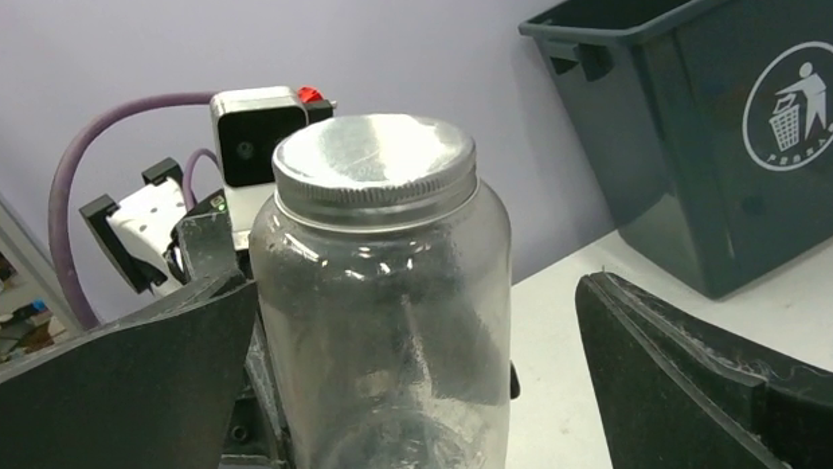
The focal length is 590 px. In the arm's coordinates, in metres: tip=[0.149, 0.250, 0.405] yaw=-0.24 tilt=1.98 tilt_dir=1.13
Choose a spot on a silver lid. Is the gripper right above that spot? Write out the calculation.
Silver lid: at (374, 171)
Where the gripper would land: (415, 281)
Error right in the picture ≈ 0.006 m, ignoring height (the point only appears left of the landing spot because of the viewpoint)
Error up in the picture ≈ -0.006 m, ignoring height (the point only appears above the landing spot because of the viewpoint)
Picture right, in the arm's axes = (cos(yaw), sin(yaw)) = (cos(-0.24), sin(-0.24)) = (0.971, -0.238)
Picture up, in the arm's axes = (-sin(yaw), cos(yaw)) = (0.238, 0.971)
Move = error right · picture right + error up · picture up = 0.006 · (0.971, -0.238) + (-0.006) · (0.238, 0.971) = (0.004, -0.007) m
Goal = tip + move = (0.149, 0.250) + (0.004, -0.007) = (0.153, 0.243) m
Length of the move = √(0.004² + (-0.007)²) = 0.008 m
Lined up (within 0.02 m)? 0.008 < 0.02, so yes
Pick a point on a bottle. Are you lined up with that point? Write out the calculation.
Bottle: at (382, 225)
Where the gripper would land: (415, 281)
Error right in the picture ≈ 0.004 m
Error up in the picture ≈ -0.015 m, ignoring height (the point only appears above the landing spot because of the viewpoint)
Picture right, in the arm's axes = (cos(yaw), sin(yaw)) = (cos(-0.24), sin(-0.24)) = (0.971, -0.238)
Picture up, in the arm's axes = (-sin(yaw), cos(yaw)) = (0.238, 0.971)
Move = error right · picture right + error up · picture up = 0.004 · (0.971, -0.238) + (-0.015) · (0.238, 0.971) = (0.000, -0.016) m
Goal = tip + move = (0.149, 0.250) + (0.000, -0.016) = (0.149, 0.234) m
Length of the move = √(0.000² + (-0.016)²) = 0.016 m
Lined up (within 0.02 m)? 0.016 < 0.02, so yes
